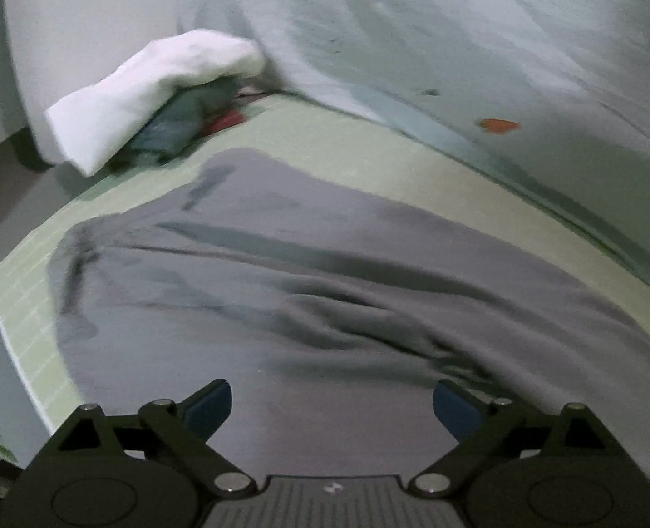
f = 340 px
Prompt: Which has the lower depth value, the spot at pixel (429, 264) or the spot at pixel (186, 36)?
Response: spot at pixel (429, 264)

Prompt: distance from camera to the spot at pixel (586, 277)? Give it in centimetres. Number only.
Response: 39.8

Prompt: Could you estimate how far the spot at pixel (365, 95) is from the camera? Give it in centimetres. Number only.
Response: 59.7

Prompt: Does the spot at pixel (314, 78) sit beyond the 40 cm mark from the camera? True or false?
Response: true

